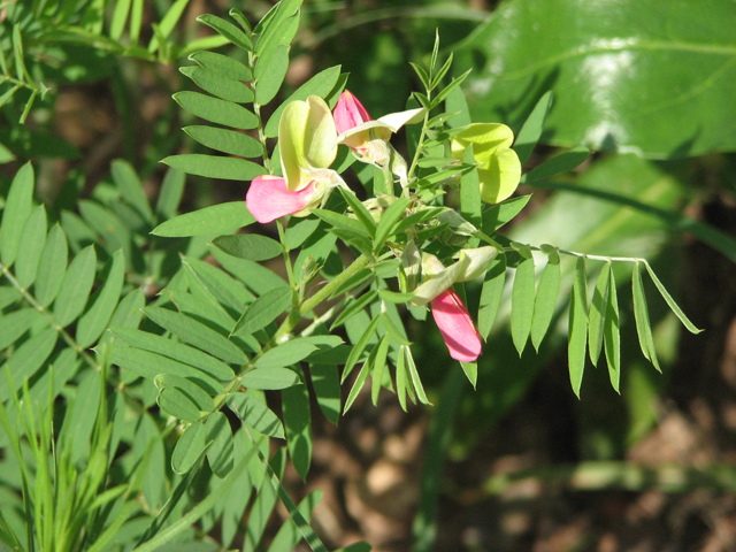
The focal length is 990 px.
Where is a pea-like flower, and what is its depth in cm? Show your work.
Location: (298, 163)
Opposite edges: (270, 221), (324, 102)
Size in the image = sqrt((324 - 270)^2 + (221 - 102)^2) = 131 px
Real size: about 2.1 cm
Distance = focal length * real size / size in the image = 990 * 2.1 / 131 = 15.9 cm
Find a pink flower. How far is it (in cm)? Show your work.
Location: (455, 327)
Opposite edges: (442, 292), (472, 361)
Size in the image = sqrt((472 - 442)^2 + (361 - 292)^2) = 75 px
Real size: about 1.2 cm
Distance = focal length * real size / size in the image = 990 * 1.2 / 75 = 15.8 cm
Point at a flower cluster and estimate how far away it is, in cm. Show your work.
Location: (377, 151)
Opposite edges: (283, 116), (488, 266)
Size in the image = sqrt((488 - 283)^2 + (266 - 116)^2) = 254 px
Real size: about 4.1 cm
Distance = focal length * real size / size in the image = 990 * 4.1 / 254 = 16.0 cm
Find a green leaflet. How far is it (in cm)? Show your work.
Location: (577, 327)
Opposite edges: (575, 393), (581, 257)
Size in the image = sqrt((581 - 575)^2 + (393 - 257)^2) = 136 px
Real size: about 2.3 cm
Distance = focal length * real size / size in the image = 990 * 2.3 / 136 = 16.7 cm
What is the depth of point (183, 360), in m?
0.175
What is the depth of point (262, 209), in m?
0.160
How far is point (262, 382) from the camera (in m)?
0.173
